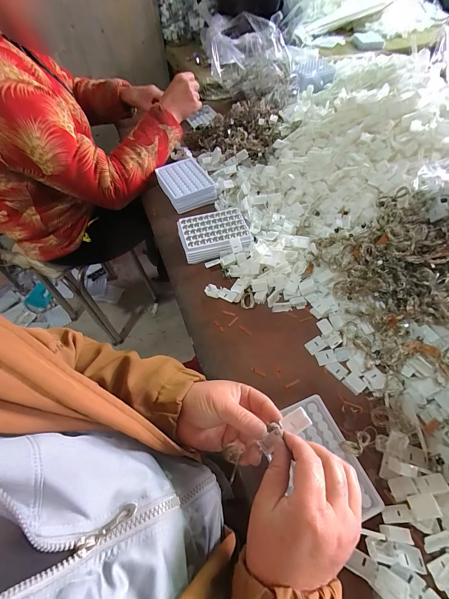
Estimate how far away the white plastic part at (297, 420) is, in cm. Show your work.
Edges: (282, 431), (307, 414)
True size ≈ 2.9 cm
Apparent size = √((307 - 282)² + (431 - 414)²) = 30 px
Focal length ≈ 270 px
Distance = focal length · true size / apparent size = 270 · 2.9 / 30 = 26.1 cm
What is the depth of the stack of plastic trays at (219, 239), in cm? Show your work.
Edges: (181, 244), (248, 226)
True size ≈ 13.3 cm
Apparent size = √((248 - 181)² + (244 - 226)²) = 69 px
Distance = focal length · true size / apparent size = 270 · 13.3 / 69 = 52.0 cm
